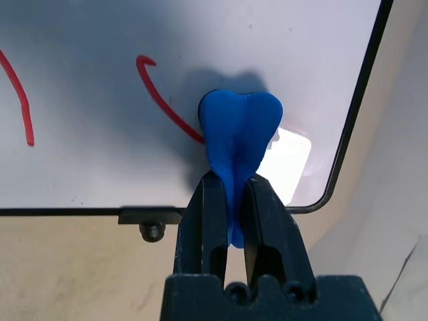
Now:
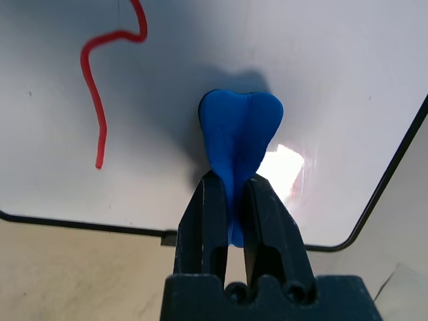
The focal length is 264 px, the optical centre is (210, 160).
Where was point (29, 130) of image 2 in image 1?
out of view
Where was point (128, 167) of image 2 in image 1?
[71, 139]
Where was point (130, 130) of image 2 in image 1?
[61, 95]
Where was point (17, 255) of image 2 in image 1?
out of view
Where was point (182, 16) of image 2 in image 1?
out of view
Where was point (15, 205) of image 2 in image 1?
out of view
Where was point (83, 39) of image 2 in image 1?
out of view
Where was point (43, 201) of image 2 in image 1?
out of view
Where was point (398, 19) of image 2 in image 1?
out of view
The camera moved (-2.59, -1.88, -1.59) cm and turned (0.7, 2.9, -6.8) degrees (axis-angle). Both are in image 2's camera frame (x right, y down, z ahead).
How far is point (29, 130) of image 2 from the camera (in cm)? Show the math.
Same point in image 1: out of view, so can't triangulate
Depth by eye ~ 11.6 cm
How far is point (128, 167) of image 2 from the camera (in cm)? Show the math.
Same point in image 1: (71, 139)
Lens distortion: small
Corrected for the turn = (71, 139) rotated by (-0.7, -2.9, 6.8) degrees = (57, 124)
Parallax in x = 57 - 128 = -71 px
Pixels from centre = 57 - 210 = -153 px
Depth = (focal length * move right - pixels from centre * move ahead) / parallax = (264 * (-2.59) - (-153) * (-1.59)) / (-71) = (-683.76 - 243.27) / (-71) = -927.03 / (-71) = 13.1 cm
